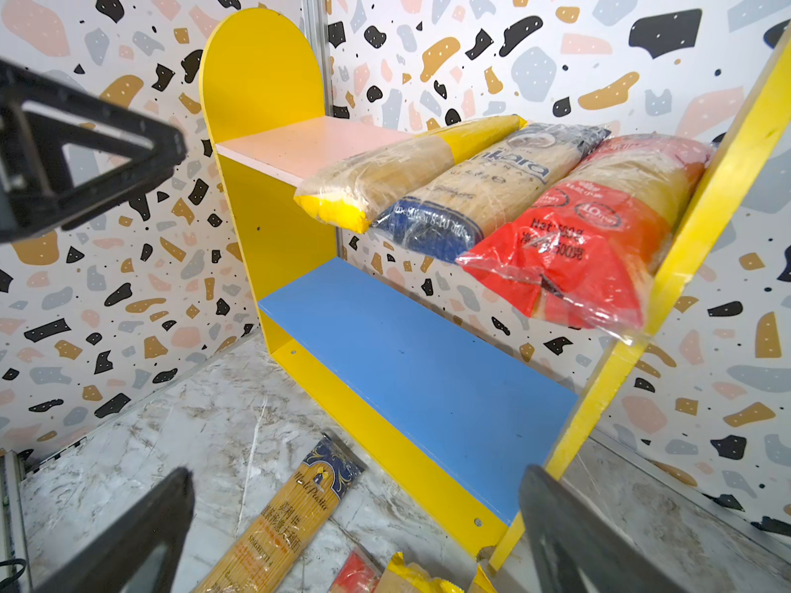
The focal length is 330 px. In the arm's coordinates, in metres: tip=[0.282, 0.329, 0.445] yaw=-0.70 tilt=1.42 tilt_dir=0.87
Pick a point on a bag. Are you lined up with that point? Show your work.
Bag: at (439, 221)
Where the gripper would land, going straight down: below the picture
Offset right in the picture ≈ 0.052 m
Offset up in the picture ≈ 0.138 m
Picture right, in the arm's axes = (cos(yaw), sin(yaw)) = (cos(-0.70), sin(-0.70)) = (0.765, -0.644)
Picture up, in the arm's axes = (-sin(yaw), cos(yaw)) = (0.644, 0.765)
Move = offset right × picture right + offset up × picture up = 0.052 × (0.765, -0.644) + 0.138 × (0.644, 0.765) = (0.129, 0.072) m
Target = tip + move = (0.282, 0.329) + (0.129, 0.072) = (0.411, 0.401) m
Distance to move = √(0.129² + 0.072²) = 0.148 m
Lined up (within 0.02 m)? 0.148 ≥ 0.02, so no
